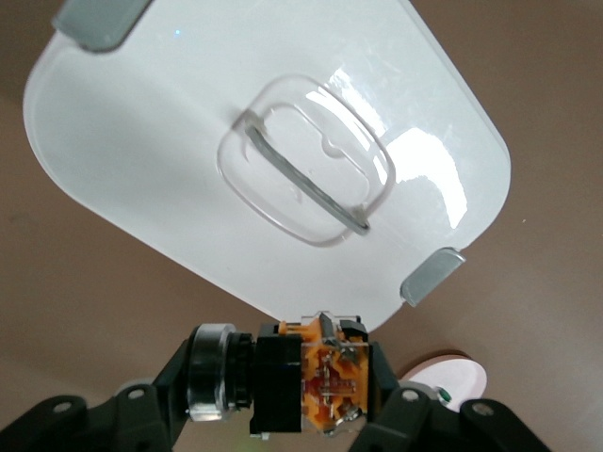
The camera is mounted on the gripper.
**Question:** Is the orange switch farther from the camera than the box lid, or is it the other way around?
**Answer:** The box lid

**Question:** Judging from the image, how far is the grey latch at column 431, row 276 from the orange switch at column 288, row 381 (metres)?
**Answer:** 0.228 meters

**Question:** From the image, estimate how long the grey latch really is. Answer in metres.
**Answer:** 0.062 meters

